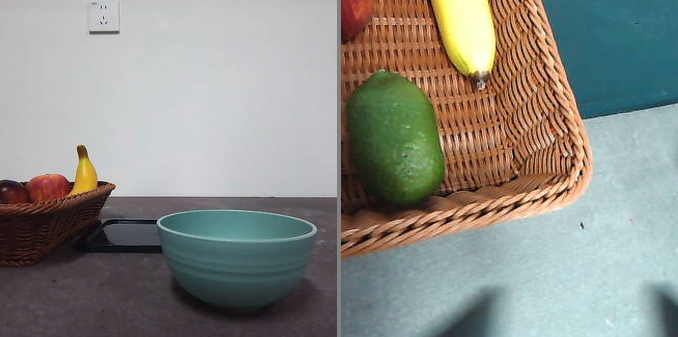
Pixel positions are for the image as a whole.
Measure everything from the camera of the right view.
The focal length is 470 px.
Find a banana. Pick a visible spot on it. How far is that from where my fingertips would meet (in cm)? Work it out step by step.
Where the fingertips would meet: at (580, 297), depth: about 12.3 cm
Banana: at (457, 2), depth: about 32.8 cm
Ahead = object depth - fingertip depth = 32.8 - 12.3 = 20.5 cm
Right of the fingertips: about -8.4 cm
Down from the fingertips: about -15.6 cm
Distance = sqrt(ahead^2 + right^2 + down^2) = sqrt(20.5^2 + (-8.4)^2 + (-15.6)^2) = 27.1 cm
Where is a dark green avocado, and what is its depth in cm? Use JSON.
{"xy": [396, 138], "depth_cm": 27.1}
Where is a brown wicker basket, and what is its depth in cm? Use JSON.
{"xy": [549, 157], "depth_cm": 31.8}
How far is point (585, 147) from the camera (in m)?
0.307
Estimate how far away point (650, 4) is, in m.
0.459
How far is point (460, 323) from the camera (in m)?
0.301
